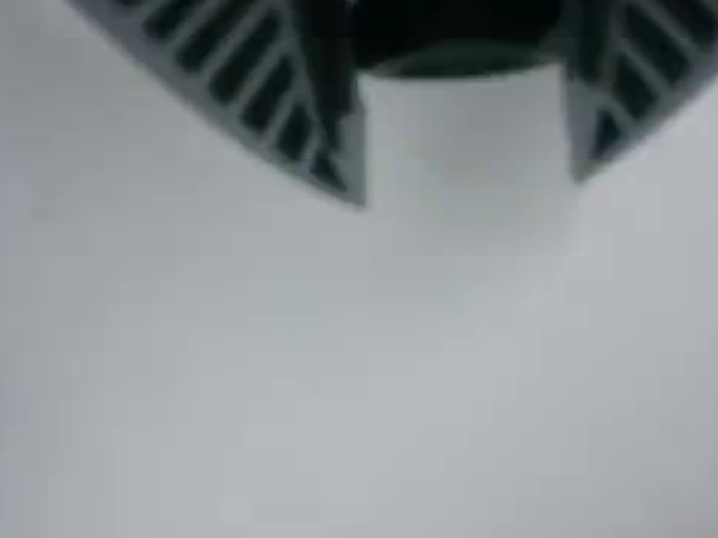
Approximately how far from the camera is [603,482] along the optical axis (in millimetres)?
154

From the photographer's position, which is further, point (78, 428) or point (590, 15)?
point (78, 428)

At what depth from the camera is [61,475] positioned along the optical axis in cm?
16.3

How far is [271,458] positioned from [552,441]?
0.213 ft

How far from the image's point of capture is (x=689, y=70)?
6.6 cm

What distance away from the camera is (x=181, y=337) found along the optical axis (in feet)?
0.531

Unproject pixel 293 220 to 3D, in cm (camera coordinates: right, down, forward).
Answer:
(-1.5, -1.1, 16.1)

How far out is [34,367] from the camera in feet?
0.536

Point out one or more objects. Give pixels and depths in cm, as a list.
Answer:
- black sleeve (455, 3): 7.8 cm

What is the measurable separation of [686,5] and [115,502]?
15.3 centimetres

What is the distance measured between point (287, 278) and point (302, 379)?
2.4 cm

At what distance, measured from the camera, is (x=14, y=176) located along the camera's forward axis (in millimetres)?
165

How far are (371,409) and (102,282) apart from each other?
0.070m

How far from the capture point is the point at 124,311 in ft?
0.534

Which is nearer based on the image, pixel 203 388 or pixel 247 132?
pixel 247 132

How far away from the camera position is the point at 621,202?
0.155 meters

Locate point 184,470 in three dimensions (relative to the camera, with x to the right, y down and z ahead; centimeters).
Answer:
(-4.1, 4.7, 16.1)
